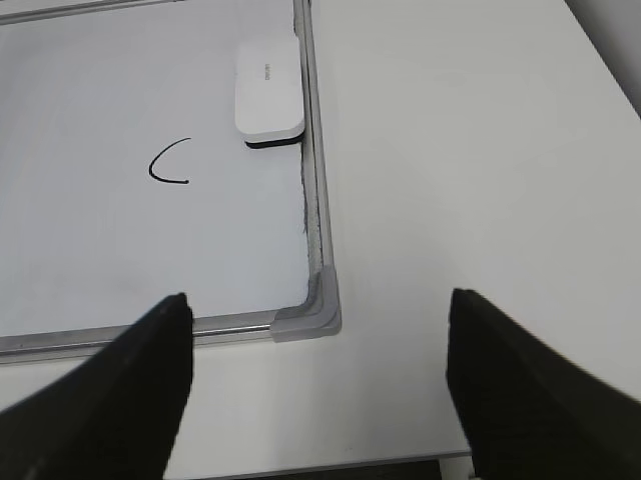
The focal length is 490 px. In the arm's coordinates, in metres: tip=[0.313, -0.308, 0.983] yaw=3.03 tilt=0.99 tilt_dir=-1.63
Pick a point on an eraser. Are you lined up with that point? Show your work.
Eraser: pixel (267, 91)
Where the gripper would land if lowered vertically: (340, 444)
Offset right in the image ≈ -0.053 m
Offset up in the image ≈ 0.291 m
Image right, in the arm's axes = (cos(yaw), sin(yaw)) = (cos(3.03), sin(3.03)) = (-0.994, 0.111)
Image up, in the arm's axes = (-sin(yaw), cos(yaw)) = (-0.111, -0.994)
Move = offset right × image right + offset up × image up = -0.053 × (-0.994, 0.111) + 0.291 × (-0.111, -0.994) = (0.020, -0.295) m
New position = tip + move = (0.313, -0.308) + (0.020, -0.295) = (0.333, -0.603) m
Distance to move = √(0.020² + (-0.295)²) = 0.296 m
Lined up (within 0.02 m)? 0.296 ≥ 0.02, so no
